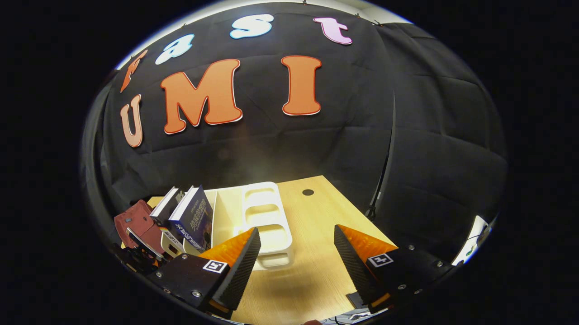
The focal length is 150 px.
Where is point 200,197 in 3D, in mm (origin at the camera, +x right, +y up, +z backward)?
(-227, -91, -310)

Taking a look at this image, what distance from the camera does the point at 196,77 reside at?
36.0 cm

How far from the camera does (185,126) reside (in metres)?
0.449

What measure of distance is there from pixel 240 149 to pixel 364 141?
61.0 cm

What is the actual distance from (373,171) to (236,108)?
805 mm

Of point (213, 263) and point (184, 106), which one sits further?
point (184, 106)

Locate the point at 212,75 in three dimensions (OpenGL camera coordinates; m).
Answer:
(-0.286, 0.386, -0.377)

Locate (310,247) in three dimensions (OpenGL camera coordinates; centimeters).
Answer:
(6.0, -27.5, -36.7)

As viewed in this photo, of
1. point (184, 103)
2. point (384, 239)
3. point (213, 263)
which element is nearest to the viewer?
point (213, 263)

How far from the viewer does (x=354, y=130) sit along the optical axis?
65.4cm

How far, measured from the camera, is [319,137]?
0.639 metres

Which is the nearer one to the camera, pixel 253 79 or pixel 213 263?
pixel 213 263

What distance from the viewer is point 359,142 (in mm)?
682

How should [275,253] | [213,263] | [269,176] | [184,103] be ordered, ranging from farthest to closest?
[269,176] > [184,103] > [275,253] > [213,263]

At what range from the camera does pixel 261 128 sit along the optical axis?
54.8cm

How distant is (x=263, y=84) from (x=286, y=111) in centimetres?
15.4

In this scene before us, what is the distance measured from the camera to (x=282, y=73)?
1.459 ft

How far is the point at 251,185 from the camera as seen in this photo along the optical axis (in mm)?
417

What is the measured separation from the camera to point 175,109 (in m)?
0.396

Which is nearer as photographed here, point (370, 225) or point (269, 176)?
point (370, 225)

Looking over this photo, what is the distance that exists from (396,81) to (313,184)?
81.2 centimetres

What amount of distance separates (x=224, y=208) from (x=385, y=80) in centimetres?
100.0

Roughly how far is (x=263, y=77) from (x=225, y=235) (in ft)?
2.025
